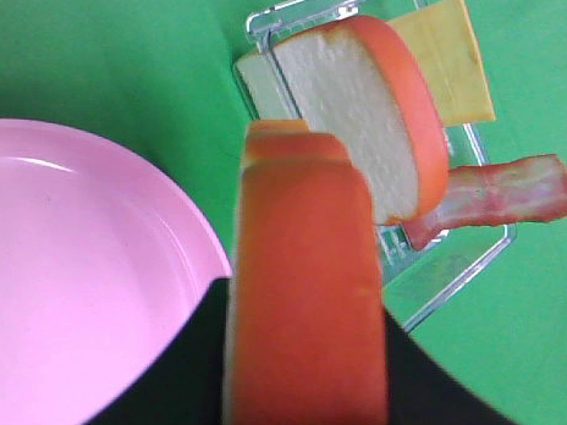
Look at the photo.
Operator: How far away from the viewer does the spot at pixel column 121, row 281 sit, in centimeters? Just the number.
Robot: 30.2
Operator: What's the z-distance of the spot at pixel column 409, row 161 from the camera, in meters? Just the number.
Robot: 0.254
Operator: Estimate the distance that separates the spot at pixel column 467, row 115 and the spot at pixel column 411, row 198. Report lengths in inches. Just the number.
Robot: 5.3
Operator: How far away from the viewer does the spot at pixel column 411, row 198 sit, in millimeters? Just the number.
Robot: 266
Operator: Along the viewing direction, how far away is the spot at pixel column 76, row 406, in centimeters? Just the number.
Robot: 28.7
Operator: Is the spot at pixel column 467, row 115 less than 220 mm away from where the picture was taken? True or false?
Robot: false
